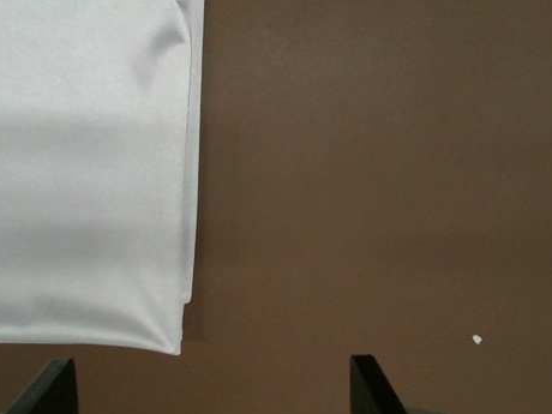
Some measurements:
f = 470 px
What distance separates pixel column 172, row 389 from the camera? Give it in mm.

425 mm, roughly.

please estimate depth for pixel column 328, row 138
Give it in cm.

Approximately 39.6 cm.

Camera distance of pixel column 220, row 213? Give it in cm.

That's 39.5 cm.

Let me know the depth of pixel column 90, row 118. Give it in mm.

Looks like 357 mm.

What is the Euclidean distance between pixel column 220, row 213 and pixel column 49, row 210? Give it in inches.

Around 5.5 in.

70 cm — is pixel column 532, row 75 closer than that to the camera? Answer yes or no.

Yes.

